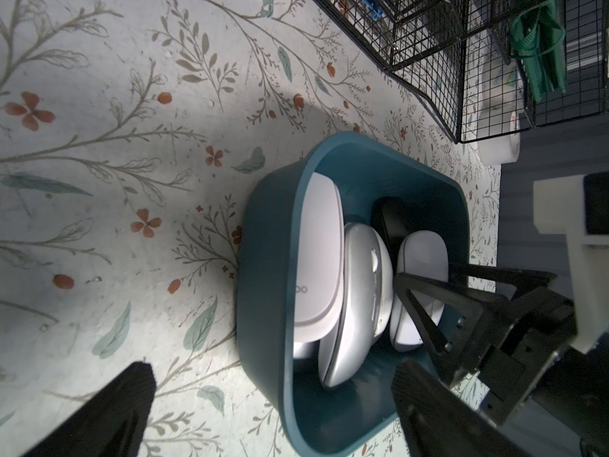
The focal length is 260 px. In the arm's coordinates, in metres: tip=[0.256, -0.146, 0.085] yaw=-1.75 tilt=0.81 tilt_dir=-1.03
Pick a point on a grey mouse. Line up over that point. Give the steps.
Grey mouse: at (347, 342)
Spot straight below the gripper: (193, 322)
Gap right in the picture ≈ 0.079 m
Gap up in the picture ≈ -0.014 m
Picture right, in the arm's axes = (cos(yaw), sin(yaw)) = (cos(-1.75), sin(-1.75)) = (-0.178, -0.984)
Picture up, in the arm's axes = (-sin(yaw), cos(yaw)) = (0.984, -0.178)
Move = gap right × picture right + gap up × picture up = 0.079 × (-0.178, -0.984) + (-0.014) × (0.984, -0.178) = (-0.028, -0.075) m
Goal = tip + move = (0.256, -0.146) + (-0.028, -0.075) = (0.228, -0.221) m
Length of the move = √((-0.028)² + (-0.075)²) = 0.080 m
Lined up to begin with (within 0.02 m)? 0.080 ≥ 0.02, so no
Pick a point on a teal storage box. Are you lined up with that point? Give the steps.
Teal storage box: at (330, 421)
Spot straight below the gripper: (193, 322)
Gap right in the picture ≈ 0.065 m
Gap up in the picture ≈ -0.056 m
Picture right, in the arm's axes = (cos(yaw), sin(yaw)) = (cos(-1.75), sin(-1.75)) = (-0.178, -0.984)
Picture up, in the arm's axes = (-sin(yaw), cos(yaw)) = (0.984, -0.178)
Move = gap right × picture right + gap up × picture up = 0.065 × (-0.178, -0.984) + (-0.056) × (0.984, -0.178) = (-0.067, -0.054) m
Goal = tip + move = (0.256, -0.146) + (-0.067, -0.054) = (0.189, -0.200) m
Length of the move = √((-0.067)² + (-0.054)²) = 0.086 m
Lined up (within 0.02 m)? 0.086 ≥ 0.02, so no
